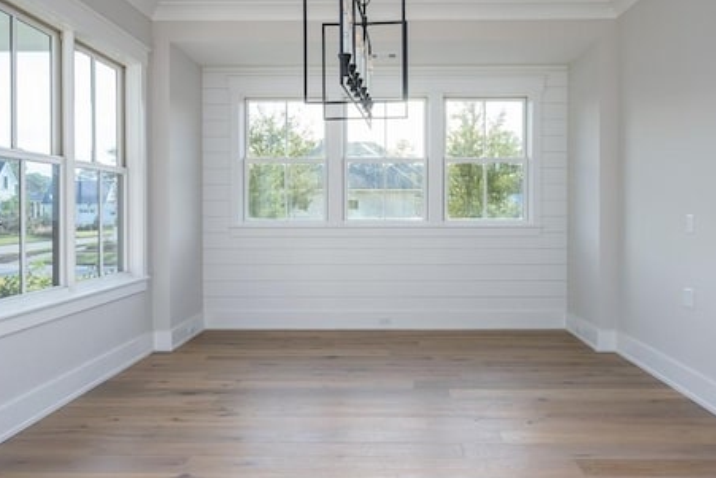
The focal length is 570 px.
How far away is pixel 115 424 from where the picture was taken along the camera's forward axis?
3.21m

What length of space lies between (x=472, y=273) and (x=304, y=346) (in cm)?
182

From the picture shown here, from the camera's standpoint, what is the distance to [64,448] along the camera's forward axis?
2898mm

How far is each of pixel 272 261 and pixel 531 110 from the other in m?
2.96

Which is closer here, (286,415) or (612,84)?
(286,415)

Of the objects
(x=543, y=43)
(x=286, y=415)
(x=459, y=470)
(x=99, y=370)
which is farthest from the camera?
(x=543, y=43)

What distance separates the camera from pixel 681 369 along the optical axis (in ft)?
11.8

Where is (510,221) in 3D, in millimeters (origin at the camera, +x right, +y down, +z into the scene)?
(1523, -175, 5612)

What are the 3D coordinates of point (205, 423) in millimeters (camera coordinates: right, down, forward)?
(-832, 1010, 3208)

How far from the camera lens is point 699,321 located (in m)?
3.39

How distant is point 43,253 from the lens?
354cm

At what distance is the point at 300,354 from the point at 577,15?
359 centimetres

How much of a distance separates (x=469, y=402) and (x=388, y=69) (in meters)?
3.32

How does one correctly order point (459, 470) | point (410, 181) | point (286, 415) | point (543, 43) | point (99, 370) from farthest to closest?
point (410, 181) > point (543, 43) > point (99, 370) > point (286, 415) > point (459, 470)

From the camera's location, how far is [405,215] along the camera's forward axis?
224 inches

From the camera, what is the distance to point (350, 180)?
5.71 meters

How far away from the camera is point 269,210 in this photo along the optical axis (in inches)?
228

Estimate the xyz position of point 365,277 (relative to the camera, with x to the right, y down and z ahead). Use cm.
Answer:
(8, 38, 569)

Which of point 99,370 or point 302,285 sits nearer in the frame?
point 99,370

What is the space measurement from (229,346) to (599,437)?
3.14 metres

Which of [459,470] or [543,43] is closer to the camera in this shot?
[459,470]

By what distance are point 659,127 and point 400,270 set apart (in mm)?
2697

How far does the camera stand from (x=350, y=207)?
225 inches
